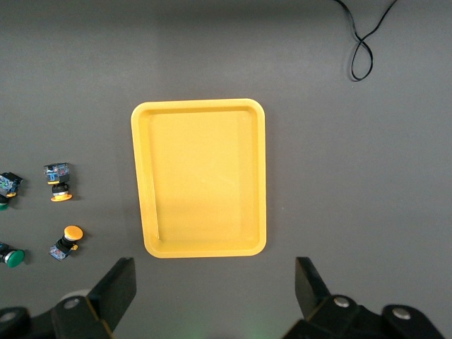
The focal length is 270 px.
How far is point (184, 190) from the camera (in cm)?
59.8
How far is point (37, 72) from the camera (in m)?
0.559
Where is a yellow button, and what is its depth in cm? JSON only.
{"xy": [73, 232], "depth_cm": 60.1}
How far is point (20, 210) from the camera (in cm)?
61.9
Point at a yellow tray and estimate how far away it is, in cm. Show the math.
Pixel: (200, 148)
Endpoints: (197, 100), (202, 256)
Size in the image = sqrt((202 - 197)**2 + (256 - 100)**2) = 156 px
True size ~ 33.5 cm
Depth = focal length * true size / size in the image = 270 * 33.5 / 156 = 58.0 cm
